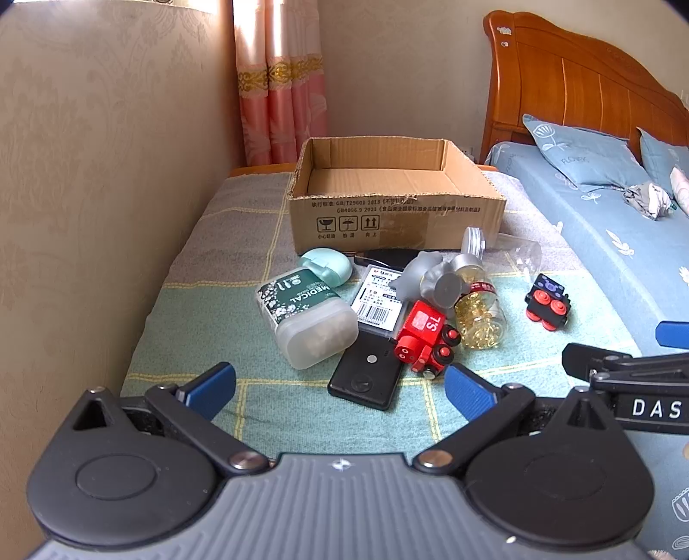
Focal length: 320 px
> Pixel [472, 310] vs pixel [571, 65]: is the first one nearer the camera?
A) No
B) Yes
B) Yes
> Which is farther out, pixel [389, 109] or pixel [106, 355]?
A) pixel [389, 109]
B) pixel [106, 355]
A) pixel [389, 109]
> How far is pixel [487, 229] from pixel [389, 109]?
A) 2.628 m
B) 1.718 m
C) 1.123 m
C) 1.123 m
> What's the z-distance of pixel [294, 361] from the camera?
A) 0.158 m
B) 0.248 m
B) 0.248 m
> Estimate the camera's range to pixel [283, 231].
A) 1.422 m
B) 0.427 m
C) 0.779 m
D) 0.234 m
B) 0.427 m
